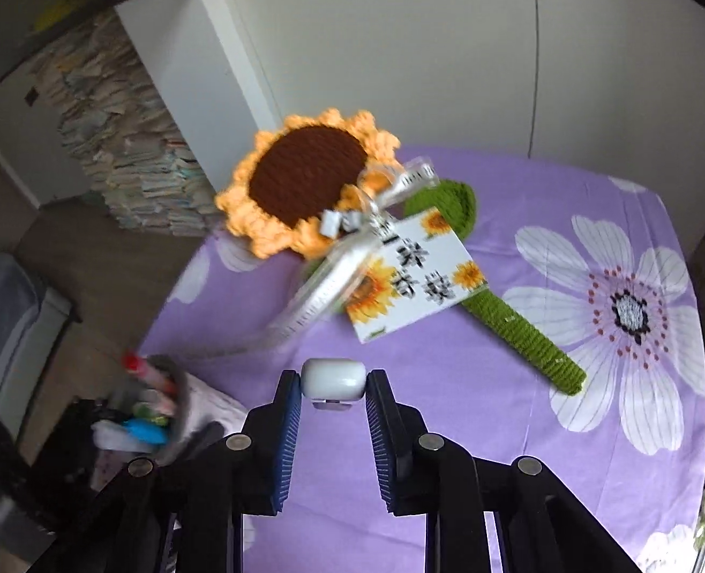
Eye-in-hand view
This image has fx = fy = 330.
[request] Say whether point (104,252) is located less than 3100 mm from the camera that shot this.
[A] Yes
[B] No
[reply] A
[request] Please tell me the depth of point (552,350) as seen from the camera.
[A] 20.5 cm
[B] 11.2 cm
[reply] A
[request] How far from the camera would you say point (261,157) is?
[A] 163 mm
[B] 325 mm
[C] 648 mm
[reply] B
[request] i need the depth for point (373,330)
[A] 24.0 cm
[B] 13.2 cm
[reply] A
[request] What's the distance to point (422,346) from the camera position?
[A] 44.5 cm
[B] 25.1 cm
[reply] B
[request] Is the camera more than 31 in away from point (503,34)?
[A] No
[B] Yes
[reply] A
